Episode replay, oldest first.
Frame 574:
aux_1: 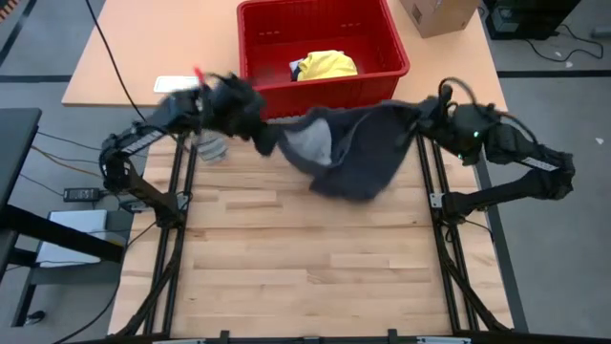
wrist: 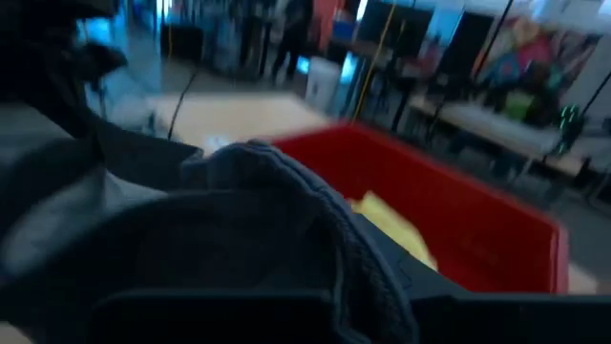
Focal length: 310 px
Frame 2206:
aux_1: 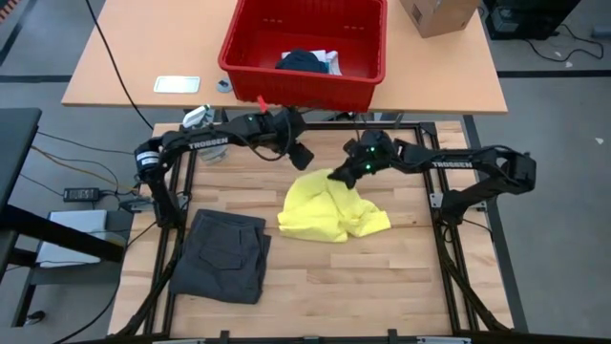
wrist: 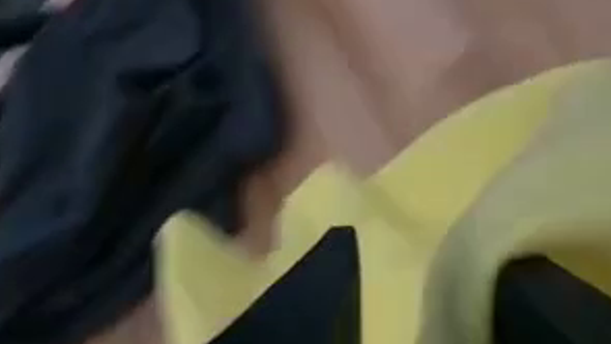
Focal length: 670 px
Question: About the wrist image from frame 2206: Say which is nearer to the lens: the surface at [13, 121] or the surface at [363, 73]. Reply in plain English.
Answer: Of the surface at [13, 121] and the surface at [363, 73], nearest the camera position is the surface at [363, 73].

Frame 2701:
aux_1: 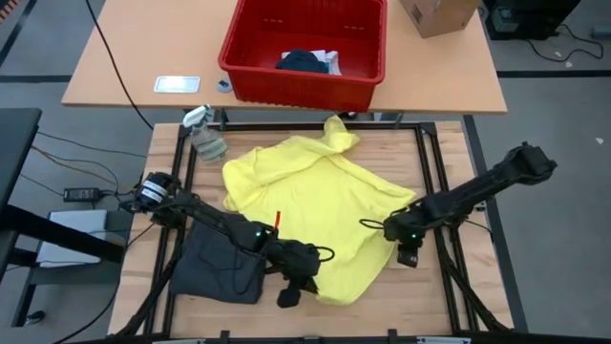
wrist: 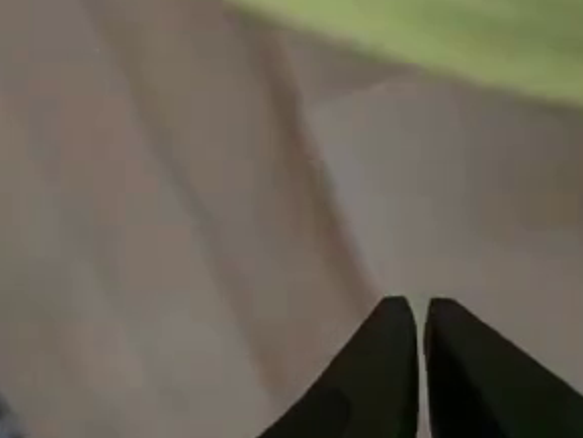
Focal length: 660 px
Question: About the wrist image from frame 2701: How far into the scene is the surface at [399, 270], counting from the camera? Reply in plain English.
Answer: The surface at [399, 270] is at a depth of 13.6 centimeters.

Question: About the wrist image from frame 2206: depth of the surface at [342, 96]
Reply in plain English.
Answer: The camera's distance to the surface at [342, 96] comes out to 37.5 centimeters.

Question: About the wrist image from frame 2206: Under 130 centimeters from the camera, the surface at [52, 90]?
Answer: yes

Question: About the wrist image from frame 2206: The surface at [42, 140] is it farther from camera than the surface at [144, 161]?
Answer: yes

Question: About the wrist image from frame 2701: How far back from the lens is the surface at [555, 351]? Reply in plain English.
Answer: Measured from the camera, the surface at [555, 351] is 12.3 centimeters away.

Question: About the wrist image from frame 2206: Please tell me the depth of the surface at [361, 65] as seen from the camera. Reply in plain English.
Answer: As far as I can tell, the surface at [361, 65] is 37.4 centimeters from the camera.

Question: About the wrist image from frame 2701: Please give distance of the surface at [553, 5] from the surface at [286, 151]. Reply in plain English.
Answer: The estimated distance from the surface at [286, 151] to the surface at [553, 5] is 6.2 centimeters.

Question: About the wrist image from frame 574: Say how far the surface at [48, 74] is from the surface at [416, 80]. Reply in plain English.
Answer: A string stretched from the surface at [48, 74] to the surface at [416, 80] would measure 289.0 centimeters.

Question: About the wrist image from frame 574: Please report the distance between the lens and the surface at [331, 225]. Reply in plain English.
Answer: In camera coordinates, the surface at [331, 225] has a depth of 9.4 centimeters.

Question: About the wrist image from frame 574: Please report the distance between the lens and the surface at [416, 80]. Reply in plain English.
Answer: In camera coordinates, the surface at [416, 80] has a depth of 278.5 centimeters.

